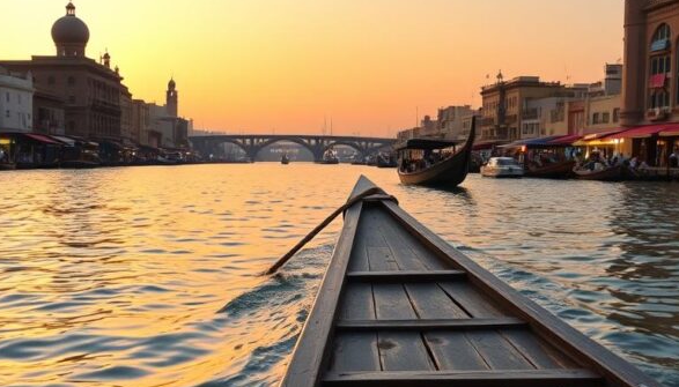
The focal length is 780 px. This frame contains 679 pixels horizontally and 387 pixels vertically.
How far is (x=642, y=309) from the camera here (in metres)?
7.72

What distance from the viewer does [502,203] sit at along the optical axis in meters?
25.7

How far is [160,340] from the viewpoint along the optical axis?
6.66 meters

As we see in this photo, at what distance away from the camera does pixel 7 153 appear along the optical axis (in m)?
68.7

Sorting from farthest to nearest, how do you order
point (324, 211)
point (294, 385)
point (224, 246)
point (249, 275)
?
1. point (324, 211)
2. point (224, 246)
3. point (249, 275)
4. point (294, 385)

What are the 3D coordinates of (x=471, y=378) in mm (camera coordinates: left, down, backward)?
(-589, 827, -3427)

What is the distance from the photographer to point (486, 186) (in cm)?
3953

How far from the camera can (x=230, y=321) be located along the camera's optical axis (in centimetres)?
759

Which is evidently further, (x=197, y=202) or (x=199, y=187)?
(x=199, y=187)

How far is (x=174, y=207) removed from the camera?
24388mm

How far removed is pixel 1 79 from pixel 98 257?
69120mm

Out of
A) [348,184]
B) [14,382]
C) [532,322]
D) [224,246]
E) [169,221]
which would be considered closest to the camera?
[532,322]

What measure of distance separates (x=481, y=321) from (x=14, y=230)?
1293cm

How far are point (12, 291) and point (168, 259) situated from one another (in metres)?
3.26

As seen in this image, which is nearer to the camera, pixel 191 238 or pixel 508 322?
pixel 508 322

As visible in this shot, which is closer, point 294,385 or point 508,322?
point 294,385

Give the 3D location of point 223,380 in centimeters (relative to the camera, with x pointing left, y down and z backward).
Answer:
(82, 134, -551)

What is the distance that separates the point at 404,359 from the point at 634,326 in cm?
379

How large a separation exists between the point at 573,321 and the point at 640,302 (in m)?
1.30

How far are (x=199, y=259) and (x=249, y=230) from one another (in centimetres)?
505

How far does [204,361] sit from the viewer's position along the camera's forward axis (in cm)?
604

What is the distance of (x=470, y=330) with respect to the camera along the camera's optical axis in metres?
4.68

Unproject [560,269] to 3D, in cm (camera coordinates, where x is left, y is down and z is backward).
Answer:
(-305, 106, -1064)
